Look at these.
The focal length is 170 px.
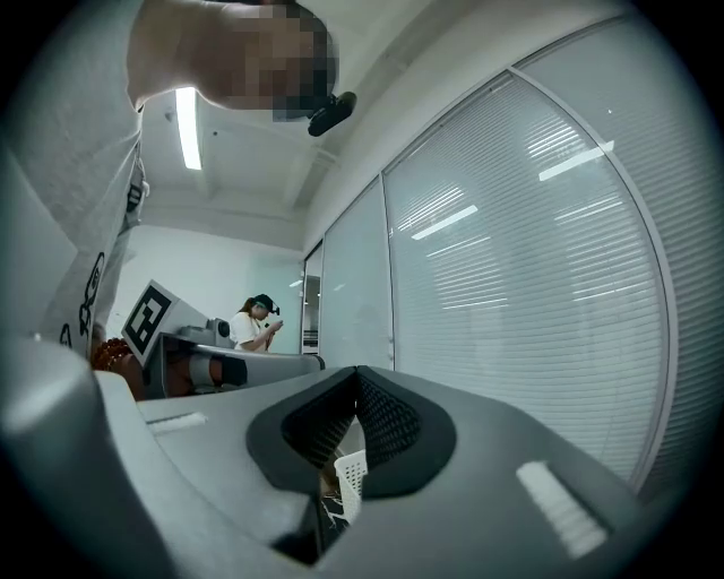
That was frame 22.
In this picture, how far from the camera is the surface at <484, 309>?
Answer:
56cm
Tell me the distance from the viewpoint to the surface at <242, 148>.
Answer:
178cm
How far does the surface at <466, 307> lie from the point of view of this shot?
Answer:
63cm
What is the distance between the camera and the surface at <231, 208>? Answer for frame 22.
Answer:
250cm
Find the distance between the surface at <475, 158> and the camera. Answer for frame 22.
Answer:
60cm
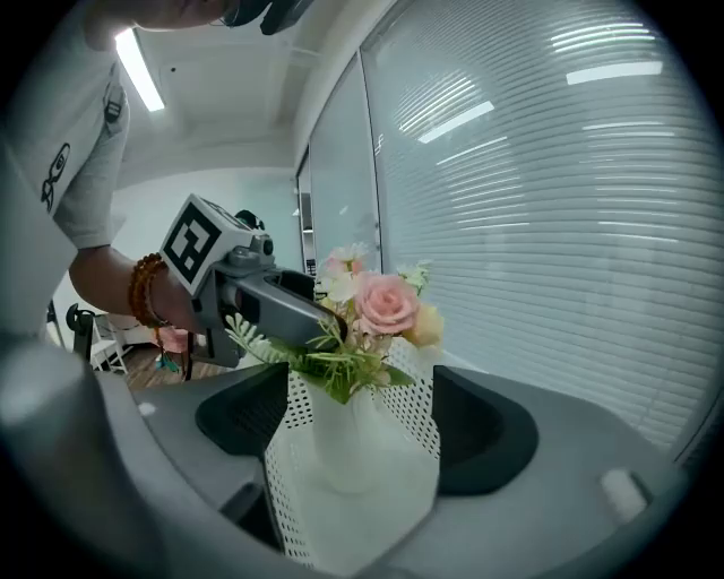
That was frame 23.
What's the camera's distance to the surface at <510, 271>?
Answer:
33cm
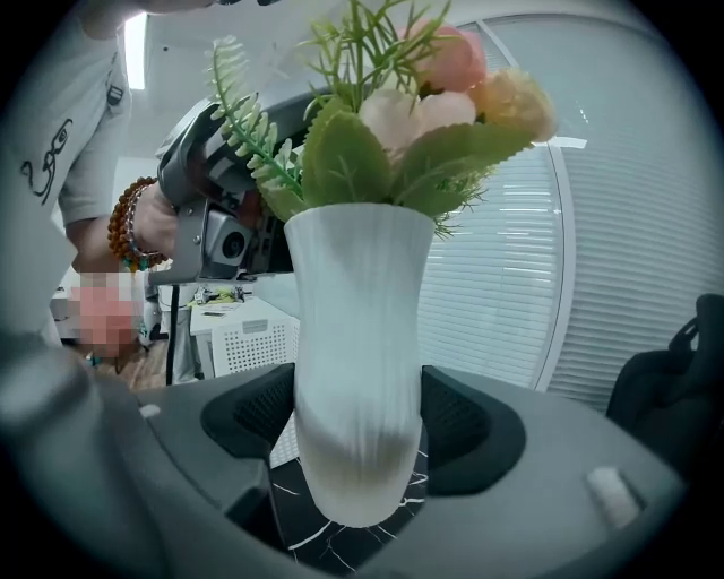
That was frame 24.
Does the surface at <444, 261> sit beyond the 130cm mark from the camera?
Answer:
Nope
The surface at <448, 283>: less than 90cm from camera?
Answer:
Yep
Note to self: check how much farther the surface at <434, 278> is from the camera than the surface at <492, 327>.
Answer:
12cm
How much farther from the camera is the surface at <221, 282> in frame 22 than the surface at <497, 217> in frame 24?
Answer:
191cm
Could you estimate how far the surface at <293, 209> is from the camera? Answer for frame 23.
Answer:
255cm
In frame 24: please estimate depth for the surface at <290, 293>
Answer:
123cm
